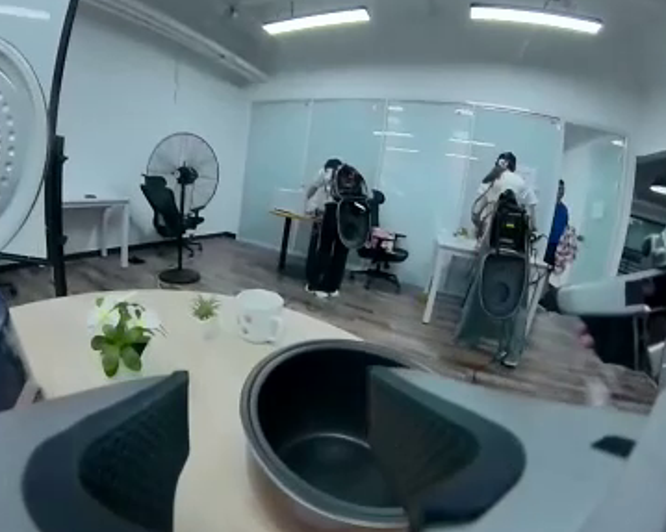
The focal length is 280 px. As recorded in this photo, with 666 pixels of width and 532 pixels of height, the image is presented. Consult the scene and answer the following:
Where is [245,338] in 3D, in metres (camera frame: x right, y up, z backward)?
(-0.178, -0.155, -0.559)

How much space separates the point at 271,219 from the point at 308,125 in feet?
5.118

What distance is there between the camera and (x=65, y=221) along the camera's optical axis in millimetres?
2024

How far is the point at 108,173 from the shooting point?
2313 mm

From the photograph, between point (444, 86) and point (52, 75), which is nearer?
point (52, 75)

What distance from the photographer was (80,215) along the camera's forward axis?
2.168 m

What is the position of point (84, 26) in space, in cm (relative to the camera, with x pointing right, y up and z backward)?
(-237.9, 238.9, -148.1)

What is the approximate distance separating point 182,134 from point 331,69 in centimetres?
255.6

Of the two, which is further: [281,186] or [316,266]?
[281,186]

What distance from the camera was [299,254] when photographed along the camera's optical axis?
4170 mm

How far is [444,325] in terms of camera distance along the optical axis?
2652 millimetres

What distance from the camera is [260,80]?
3793mm

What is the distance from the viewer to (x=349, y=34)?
3.258 meters

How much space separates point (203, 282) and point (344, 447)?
2.515 m

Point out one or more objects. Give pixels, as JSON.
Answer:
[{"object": "pot", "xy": [362, 443]}]

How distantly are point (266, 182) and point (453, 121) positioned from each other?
2804mm

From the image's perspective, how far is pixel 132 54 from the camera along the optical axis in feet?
6.874

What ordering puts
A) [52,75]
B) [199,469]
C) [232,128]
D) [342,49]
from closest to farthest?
[199,469], [52,75], [342,49], [232,128]
